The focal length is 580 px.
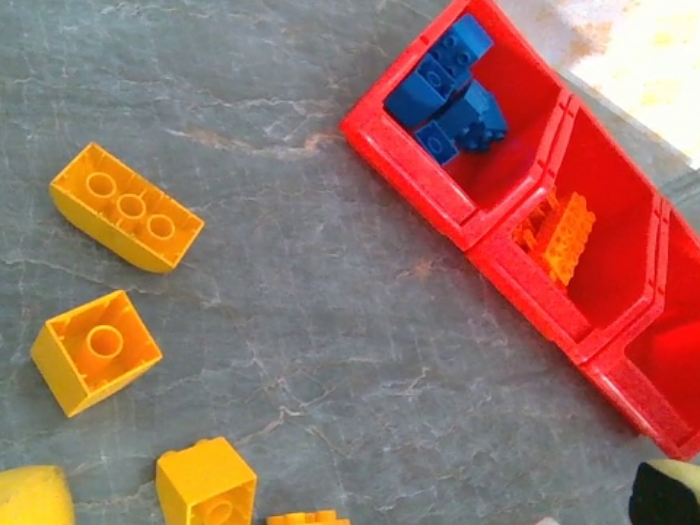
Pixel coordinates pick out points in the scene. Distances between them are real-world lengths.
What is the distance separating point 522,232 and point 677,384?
200 mm

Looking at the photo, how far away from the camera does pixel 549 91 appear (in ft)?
1.534

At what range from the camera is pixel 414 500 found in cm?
31.4

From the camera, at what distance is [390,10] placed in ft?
1.690

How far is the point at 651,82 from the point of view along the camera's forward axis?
737 millimetres

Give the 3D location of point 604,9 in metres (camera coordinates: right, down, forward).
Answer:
(0.284, -0.282, 0.649)

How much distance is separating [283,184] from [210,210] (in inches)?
2.23

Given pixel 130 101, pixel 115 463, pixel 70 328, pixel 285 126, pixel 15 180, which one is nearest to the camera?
pixel 70 328

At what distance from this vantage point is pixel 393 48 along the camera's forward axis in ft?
1.613

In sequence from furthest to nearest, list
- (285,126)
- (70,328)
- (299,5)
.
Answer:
(299,5)
(285,126)
(70,328)

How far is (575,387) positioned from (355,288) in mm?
210

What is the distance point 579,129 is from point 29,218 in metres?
0.411

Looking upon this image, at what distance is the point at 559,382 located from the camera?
43.3 centimetres

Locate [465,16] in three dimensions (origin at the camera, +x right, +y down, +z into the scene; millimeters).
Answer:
(88, -187, 443)

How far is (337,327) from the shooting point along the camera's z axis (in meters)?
0.333

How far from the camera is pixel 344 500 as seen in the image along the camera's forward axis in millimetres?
289

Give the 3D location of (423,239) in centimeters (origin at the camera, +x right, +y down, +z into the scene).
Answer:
(5.2, -1.6, 41.0)

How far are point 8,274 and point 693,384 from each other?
1.630 ft

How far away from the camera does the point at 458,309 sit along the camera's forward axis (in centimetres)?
40.1

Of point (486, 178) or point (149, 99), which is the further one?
point (486, 178)

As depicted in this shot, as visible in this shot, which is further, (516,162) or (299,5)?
(299,5)

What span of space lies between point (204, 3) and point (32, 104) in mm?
150

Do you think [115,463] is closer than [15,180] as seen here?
Yes
